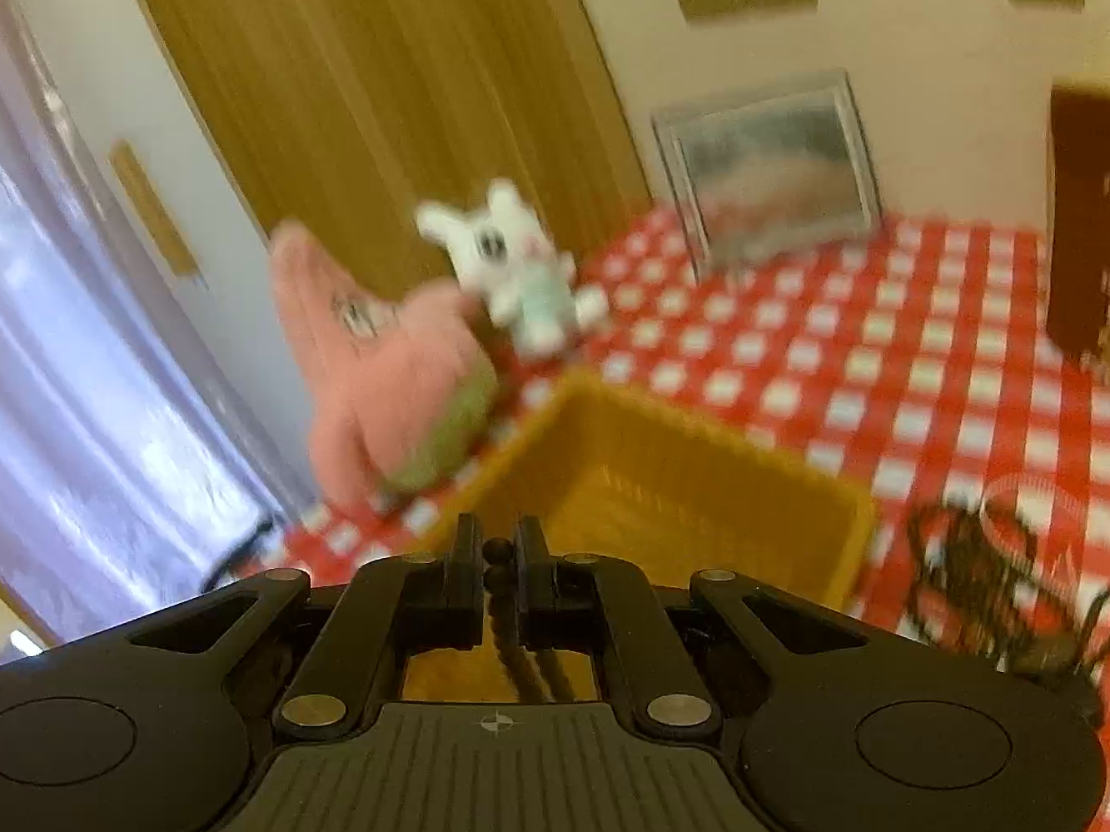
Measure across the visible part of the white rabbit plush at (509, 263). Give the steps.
Physical span ≈ 9.5 cm
Edges: (474, 293), (545, 233)
Span in the image = √((545 − 474)² + (293 − 233)²) = 93 px
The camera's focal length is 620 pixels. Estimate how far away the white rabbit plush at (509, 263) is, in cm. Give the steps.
Distance = focal length × physical span / span in the image = 620 × 9.5 / 93 = 63.3 cm
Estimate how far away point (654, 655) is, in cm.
6.6
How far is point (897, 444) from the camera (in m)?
0.378
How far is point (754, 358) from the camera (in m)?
0.516
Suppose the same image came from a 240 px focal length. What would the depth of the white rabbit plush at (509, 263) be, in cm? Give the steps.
Distance = focal length × physical span / span in the image = 240 × 9.5 / 93 = 24.5 cm
